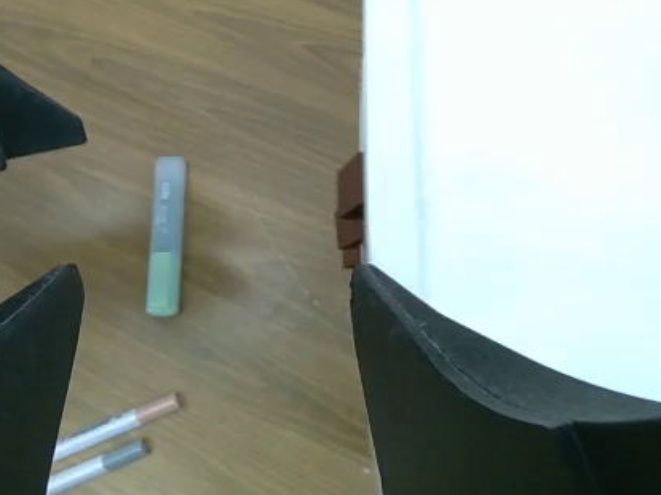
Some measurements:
The green pen at (x=168, y=187) is located 323 millimeters from the end effector's fingertips.
